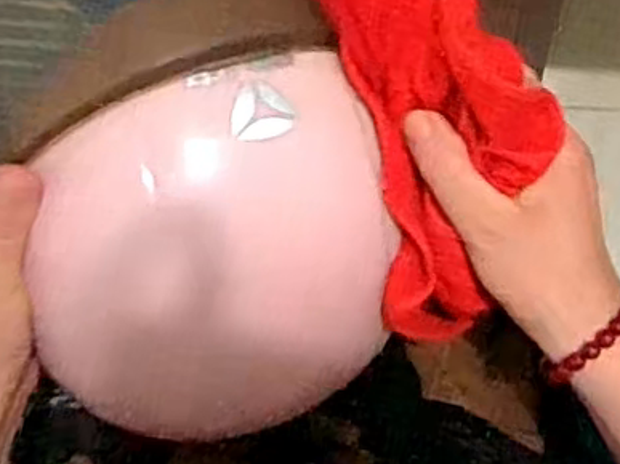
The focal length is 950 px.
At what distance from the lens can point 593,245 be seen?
0.394 m

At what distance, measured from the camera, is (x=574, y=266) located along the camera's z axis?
0.392 metres

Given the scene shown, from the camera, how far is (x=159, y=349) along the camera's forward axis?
0.401m

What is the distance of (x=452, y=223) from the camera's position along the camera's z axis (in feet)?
1.312

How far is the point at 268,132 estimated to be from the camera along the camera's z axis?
1.239ft

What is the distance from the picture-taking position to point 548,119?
37.3cm
